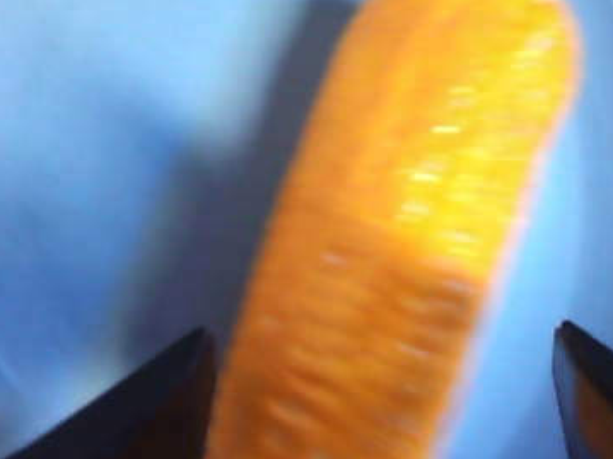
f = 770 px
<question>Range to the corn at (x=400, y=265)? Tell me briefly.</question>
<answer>Estimated at 17.2 cm.</answer>
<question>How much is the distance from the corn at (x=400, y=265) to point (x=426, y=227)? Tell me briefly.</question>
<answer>~1.0 cm</answer>
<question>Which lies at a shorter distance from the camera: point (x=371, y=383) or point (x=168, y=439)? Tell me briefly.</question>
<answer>That would be point (x=168, y=439).</answer>
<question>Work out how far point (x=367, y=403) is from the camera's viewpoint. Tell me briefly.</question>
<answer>Maybe 16.9 cm.</answer>
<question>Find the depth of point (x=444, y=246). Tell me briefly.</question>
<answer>17.4 cm from the camera.</answer>
